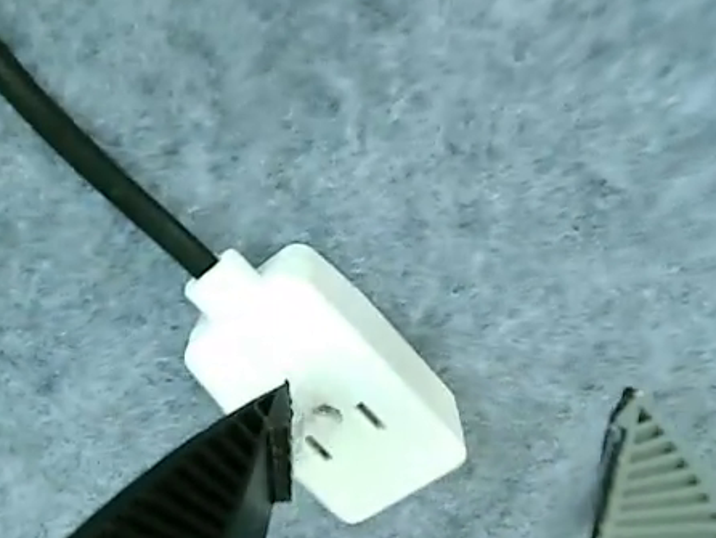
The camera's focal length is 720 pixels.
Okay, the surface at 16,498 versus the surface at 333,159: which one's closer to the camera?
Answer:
The surface at 333,159.
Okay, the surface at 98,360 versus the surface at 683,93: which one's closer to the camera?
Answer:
The surface at 683,93.
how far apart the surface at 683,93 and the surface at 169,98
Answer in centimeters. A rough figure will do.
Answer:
8 centimeters.
